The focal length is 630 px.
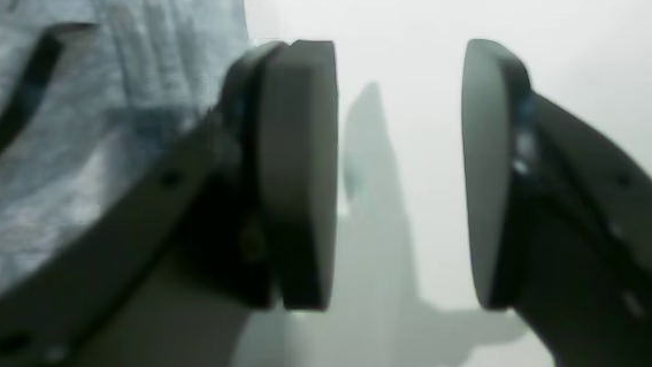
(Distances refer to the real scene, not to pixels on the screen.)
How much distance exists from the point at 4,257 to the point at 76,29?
0.202ft

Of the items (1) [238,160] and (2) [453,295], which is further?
(2) [453,295]

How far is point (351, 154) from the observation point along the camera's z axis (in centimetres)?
19.2

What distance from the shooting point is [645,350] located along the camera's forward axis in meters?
0.062

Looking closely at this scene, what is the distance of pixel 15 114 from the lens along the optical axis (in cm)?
17.1

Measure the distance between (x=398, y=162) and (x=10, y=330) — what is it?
0.142 meters

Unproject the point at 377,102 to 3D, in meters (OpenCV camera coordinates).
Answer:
(0.016, -0.024, 0.188)

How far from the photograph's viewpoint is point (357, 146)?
0.191m

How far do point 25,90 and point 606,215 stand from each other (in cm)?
14.9

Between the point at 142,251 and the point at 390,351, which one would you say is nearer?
the point at 142,251

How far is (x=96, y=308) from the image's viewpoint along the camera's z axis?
0.067 meters

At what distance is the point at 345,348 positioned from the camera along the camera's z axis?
0.703ft

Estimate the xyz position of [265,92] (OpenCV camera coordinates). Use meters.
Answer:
(-0.008, -0.013, 0.092)

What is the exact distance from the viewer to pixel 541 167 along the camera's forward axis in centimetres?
8.2

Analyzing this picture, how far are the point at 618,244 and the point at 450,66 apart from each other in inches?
5.11

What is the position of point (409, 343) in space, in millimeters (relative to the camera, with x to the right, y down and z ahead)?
(29, 54, 218)

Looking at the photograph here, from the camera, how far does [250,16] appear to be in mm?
175

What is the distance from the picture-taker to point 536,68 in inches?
7.53

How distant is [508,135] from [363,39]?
10.3cm

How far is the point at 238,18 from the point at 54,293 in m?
0.118
